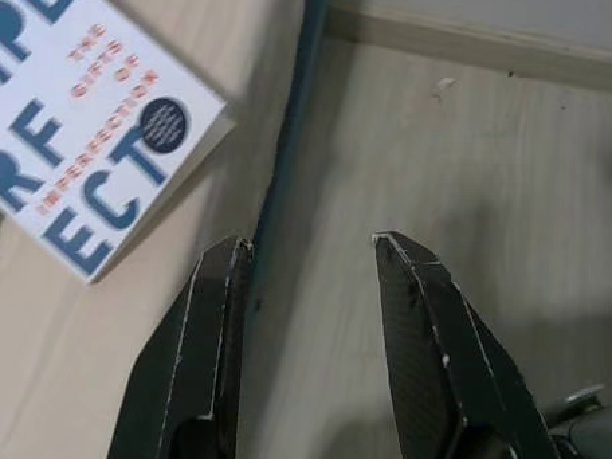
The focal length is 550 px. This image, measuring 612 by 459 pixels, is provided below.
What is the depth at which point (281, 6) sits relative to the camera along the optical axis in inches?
16.80

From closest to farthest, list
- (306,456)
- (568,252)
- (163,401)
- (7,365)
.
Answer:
1. (163,401)
2. (7,365)
3. (306,456)
4. (568,252)

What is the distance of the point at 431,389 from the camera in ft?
0.256

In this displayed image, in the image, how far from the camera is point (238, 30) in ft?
1.288

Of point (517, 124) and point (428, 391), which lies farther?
point (517, 124)

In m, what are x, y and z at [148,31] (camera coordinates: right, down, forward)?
(-0.114, -0.144, 0.380)

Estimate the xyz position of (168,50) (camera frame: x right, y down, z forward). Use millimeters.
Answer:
(-99, -129, 379)

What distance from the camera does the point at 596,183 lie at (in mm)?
801

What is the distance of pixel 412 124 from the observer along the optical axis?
0.812 metres

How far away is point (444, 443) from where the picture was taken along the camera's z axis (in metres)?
0.073

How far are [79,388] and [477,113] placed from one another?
69.0 centimetres

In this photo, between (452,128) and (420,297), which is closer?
(420,297)

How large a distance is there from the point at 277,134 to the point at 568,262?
0.478 metres

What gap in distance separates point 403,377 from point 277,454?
63.0 cm

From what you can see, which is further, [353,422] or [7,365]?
[353,422]

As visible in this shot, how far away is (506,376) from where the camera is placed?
7.5cm

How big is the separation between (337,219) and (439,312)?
0.686 meters

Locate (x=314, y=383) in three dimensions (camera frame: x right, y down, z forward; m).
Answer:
(0.010, 0.190, 0.699)

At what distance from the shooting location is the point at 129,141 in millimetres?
311

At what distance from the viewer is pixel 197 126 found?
0.304 m

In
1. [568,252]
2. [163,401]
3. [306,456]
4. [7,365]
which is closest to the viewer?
[163,401]

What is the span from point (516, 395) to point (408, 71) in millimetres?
815

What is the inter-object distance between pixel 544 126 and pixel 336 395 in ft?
1.613
